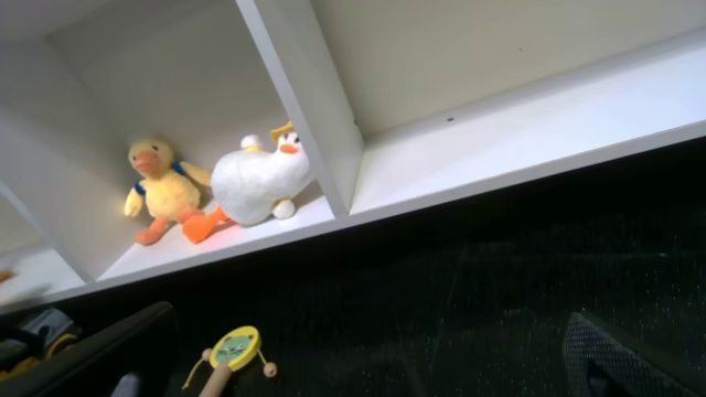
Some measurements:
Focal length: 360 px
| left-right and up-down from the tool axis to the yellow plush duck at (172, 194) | 0.228 metres left, 0.130 metres down |
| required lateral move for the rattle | left |
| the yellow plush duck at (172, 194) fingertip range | 0.413 metres |
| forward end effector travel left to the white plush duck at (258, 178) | 0.237 metres |
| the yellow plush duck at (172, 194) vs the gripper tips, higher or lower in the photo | higher |
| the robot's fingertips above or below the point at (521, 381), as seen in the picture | above |
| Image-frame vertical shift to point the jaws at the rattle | down |
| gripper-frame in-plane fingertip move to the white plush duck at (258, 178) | 0.092 metres left, 0.069 metres down |
